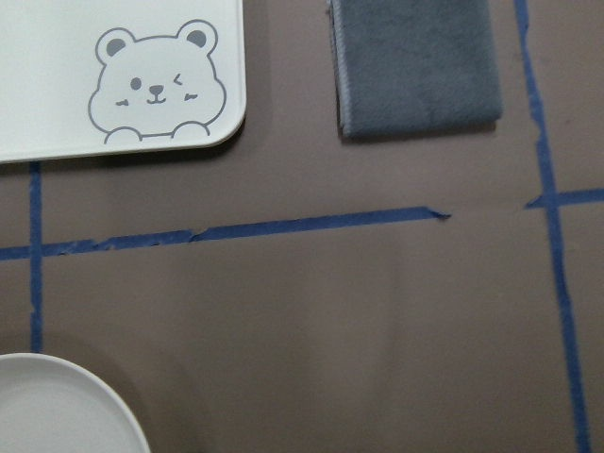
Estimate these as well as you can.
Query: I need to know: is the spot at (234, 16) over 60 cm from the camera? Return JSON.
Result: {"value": false}
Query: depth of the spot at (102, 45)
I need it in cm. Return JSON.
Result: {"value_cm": 35.3}
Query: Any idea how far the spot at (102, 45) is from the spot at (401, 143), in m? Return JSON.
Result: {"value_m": 0.253}
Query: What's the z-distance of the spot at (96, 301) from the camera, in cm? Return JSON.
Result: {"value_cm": 33.1}
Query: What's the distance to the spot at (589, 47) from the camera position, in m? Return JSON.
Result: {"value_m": 0.332}
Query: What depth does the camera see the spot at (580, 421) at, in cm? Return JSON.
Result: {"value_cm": 30.1}
